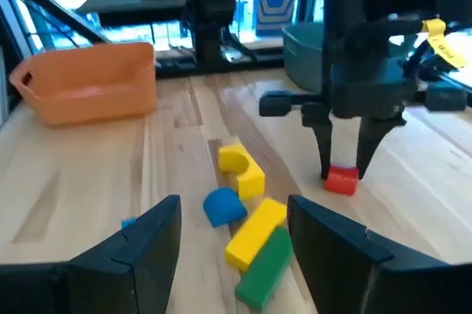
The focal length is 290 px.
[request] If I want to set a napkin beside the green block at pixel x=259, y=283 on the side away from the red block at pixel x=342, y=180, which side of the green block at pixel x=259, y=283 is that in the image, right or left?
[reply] left
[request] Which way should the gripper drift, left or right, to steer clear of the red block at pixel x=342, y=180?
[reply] left
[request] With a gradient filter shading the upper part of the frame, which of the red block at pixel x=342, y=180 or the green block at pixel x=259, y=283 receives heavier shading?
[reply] the red block
